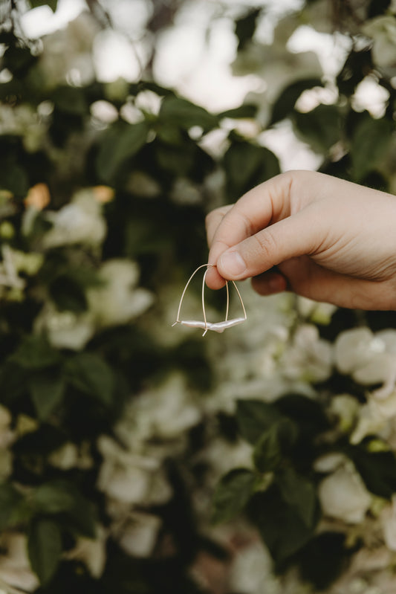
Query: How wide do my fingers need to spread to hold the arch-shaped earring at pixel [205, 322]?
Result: The estimated width of the arch-shaped earring at pixel [205, 322] is 3.5 cm.
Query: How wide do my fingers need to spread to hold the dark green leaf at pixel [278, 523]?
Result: The estimated width of the dark green leaf at pixel [278, 523] is 4.2 cm.
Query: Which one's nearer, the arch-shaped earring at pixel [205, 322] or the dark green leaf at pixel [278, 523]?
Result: Of the arch-shaped earring at pixel [205, 322] and the dark green leaf at pixel [278, 523], nearest the camera position is the arch-shaped earring.
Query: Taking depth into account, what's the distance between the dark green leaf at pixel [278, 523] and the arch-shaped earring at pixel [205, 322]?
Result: A straight line from the dark green leaf at pixel [278, 523] to the arch-shaped earring at pixel [205, 322] would be 17.0 cm long.
